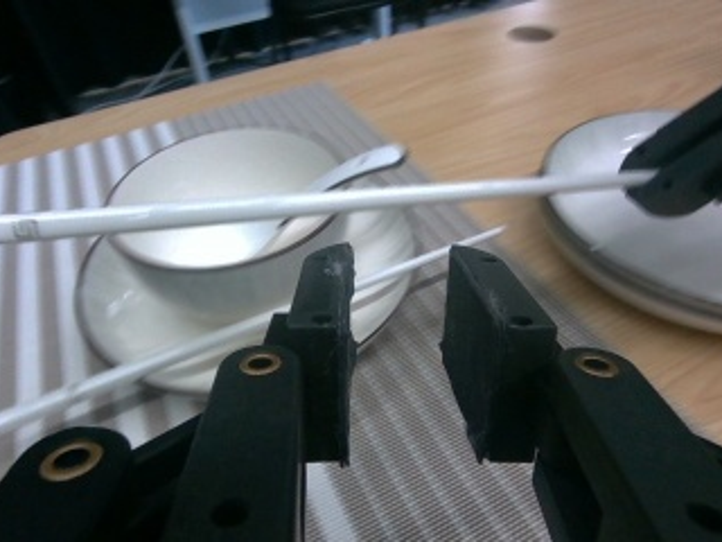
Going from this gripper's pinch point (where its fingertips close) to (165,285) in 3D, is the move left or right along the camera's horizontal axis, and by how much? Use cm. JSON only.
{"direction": "left", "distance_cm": 9.0}

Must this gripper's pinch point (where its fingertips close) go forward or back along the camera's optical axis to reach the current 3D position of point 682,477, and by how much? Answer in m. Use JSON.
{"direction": "back", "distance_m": 0.062}

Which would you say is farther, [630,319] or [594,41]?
[594,41]

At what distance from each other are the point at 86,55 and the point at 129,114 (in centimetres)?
174.6

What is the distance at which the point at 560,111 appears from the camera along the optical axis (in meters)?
0.414

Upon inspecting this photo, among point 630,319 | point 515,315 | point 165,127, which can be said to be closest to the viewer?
point 515,315

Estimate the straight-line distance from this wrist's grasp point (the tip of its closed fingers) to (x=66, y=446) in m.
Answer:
0.072

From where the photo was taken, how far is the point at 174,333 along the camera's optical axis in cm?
25.7

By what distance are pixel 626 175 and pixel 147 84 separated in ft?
6.978

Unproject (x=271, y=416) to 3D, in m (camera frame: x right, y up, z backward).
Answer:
(-0.011, -0.018, -0.060)

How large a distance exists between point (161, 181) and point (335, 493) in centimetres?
17.6

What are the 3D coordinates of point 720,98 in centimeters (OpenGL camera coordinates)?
(11.2, 5.4, -15.2)

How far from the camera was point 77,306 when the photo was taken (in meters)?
0.239

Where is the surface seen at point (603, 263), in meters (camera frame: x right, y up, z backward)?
(0.117, 0.004, -0.238)

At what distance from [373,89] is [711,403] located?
36.6 cm

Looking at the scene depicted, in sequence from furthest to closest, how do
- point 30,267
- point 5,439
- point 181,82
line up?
point 181,82 > point 30,267 > point 5,439

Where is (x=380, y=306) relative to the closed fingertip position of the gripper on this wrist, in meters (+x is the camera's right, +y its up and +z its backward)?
(0.001, -0.010, -0.132)

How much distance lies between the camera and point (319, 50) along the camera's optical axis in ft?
6.908

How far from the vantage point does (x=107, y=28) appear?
180.9 centimetres

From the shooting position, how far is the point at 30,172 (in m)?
0.395

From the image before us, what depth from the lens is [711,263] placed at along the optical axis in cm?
26.7

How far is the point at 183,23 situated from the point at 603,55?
1.537 metres

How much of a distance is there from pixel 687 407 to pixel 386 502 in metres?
0.141

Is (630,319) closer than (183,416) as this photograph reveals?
No

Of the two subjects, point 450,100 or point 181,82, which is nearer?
point 450,100

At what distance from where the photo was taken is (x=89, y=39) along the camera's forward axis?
181.2cm

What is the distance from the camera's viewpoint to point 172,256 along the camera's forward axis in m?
0.239
